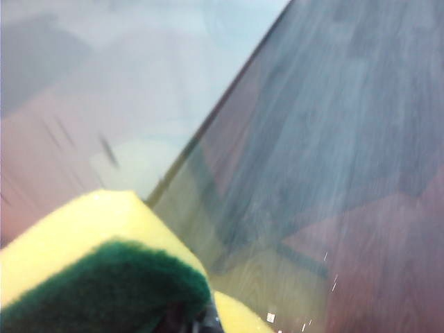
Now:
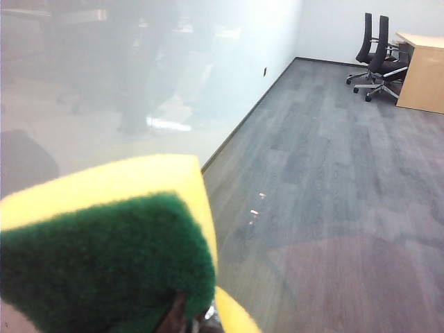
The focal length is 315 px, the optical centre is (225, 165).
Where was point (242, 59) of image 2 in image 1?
out of view
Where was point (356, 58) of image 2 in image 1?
out of view
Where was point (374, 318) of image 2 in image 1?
out of view
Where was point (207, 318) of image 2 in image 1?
moved
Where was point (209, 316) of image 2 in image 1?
moved
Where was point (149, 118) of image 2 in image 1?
out of view
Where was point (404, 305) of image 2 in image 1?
out of view
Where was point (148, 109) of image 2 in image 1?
out of view
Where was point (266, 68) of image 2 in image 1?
out of view
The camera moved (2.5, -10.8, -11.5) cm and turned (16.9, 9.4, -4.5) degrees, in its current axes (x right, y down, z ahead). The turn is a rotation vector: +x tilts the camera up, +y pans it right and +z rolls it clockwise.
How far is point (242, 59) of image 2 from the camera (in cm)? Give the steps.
In image 1: out of view, so can't triangulate
Estimated depth ≈ 236.8 cm
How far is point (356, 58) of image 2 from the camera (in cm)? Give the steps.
In image 1: out of view, so can't triangulate
Estimated depth ≈ 424.0 cm
